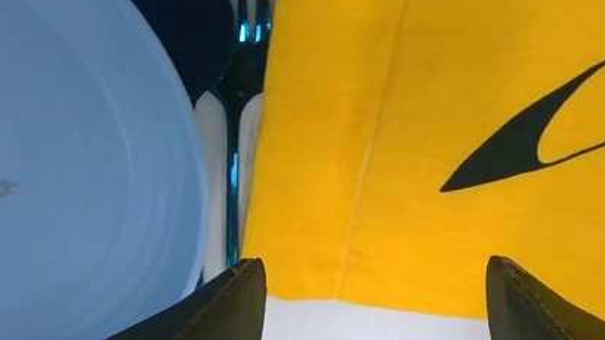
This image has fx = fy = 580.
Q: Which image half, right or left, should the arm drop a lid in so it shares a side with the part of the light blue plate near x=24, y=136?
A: left
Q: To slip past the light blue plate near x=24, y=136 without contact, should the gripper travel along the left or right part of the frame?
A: right
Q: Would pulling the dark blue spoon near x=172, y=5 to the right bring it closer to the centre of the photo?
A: yes
